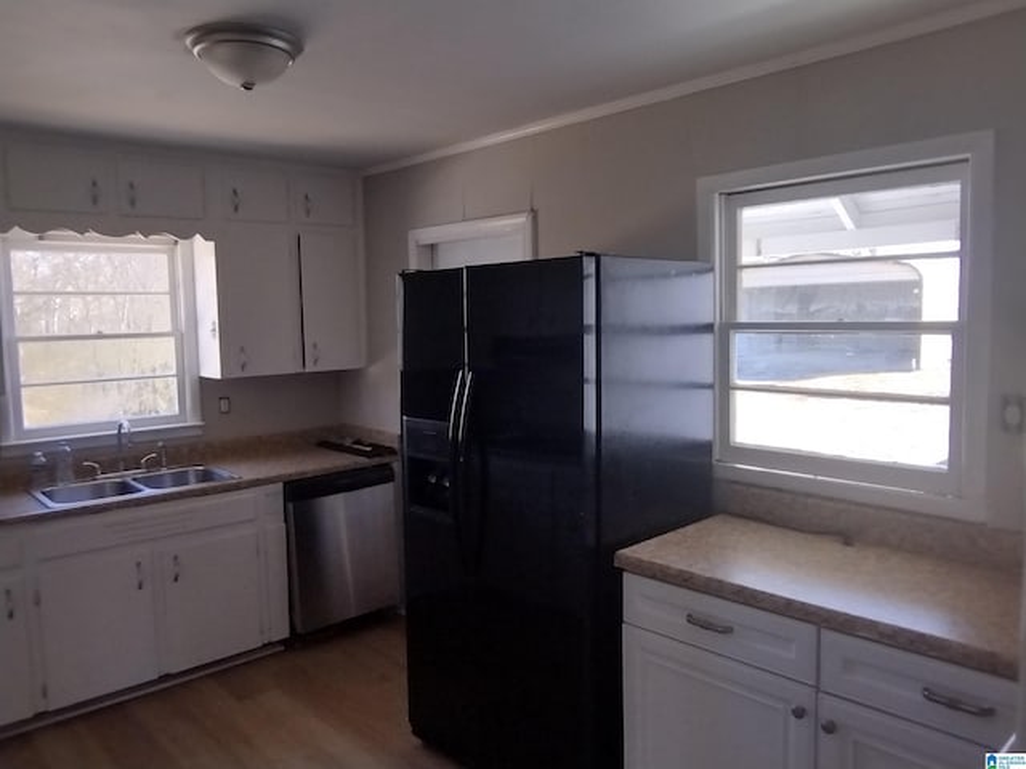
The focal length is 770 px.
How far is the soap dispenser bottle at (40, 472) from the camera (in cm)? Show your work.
Endpoints: (38, 450), (41, 488)
Real size ≈ 16.9 cm
Size in the image = √((41 − 38)² + (488 − 450)²) = 38 px
Depth = focal length × real size / size in the image = 770 × 16.9 / 38 = 342.4 cm
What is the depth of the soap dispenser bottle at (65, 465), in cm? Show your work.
Endpoints: (62, 441), (64, 483)
Real size ≈ 18.8 cm
Size in the image = √((64 − 62)² + (483 − 441)²) = 42 px
Depth = focal length × real size / size in the image = 770 × 18.8 / 42 = 344.7 cm
